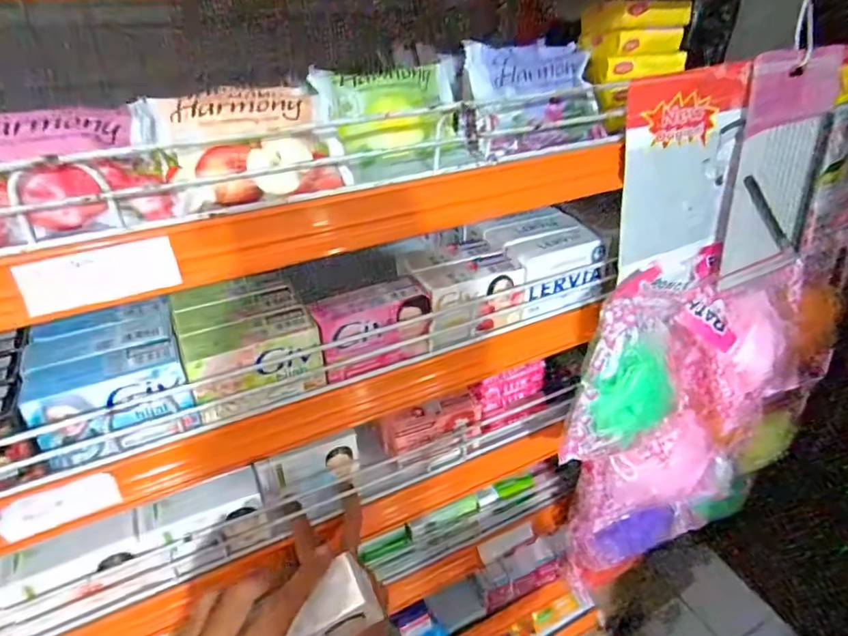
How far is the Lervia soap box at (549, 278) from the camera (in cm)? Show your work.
Edges: (589, 229), (524, 319)
True span ~ 10.2 cm
Span in pixels = sqrt((589 - 524)**2 + (319 - 229)**2) = 111 px
Focal length ~ 530 px
Depth = focal length * true span / span in pixels = 530 * 10.2 / 111 = 48.7 cm
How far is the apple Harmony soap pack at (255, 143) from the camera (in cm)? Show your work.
Edges: (130, 143), (319, 111)
True span ~ 11.5 cm
Span in pixels = sqrt((319 - 130)**2 + (143 - 111)**2) = 192 px
Depth = focal length * true span / span in pixels = 530 * 11.5 / 192 = 31.7 cm
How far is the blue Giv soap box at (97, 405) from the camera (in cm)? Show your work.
Edges: (24, 421), (186, 380)
True span ~ 11.1 cm
Span in pixels = sqrt((186 - 24)**2 + (421 - 380)**2) = 167 px
Depth = focal length * true span / span in pixels = 530 * 11.1 / 167 = 35.2 cm
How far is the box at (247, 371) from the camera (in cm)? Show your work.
Edges: (188, 379), (318, 335)
True span ~ 10.1 cm
Span in pixels = sqrt((318 - 188)**2 + (379 - 335)**2) = 137 px
Depth = focal length * true span / span in pixels = 530 * 10.1 / 137 = 39.1 cm
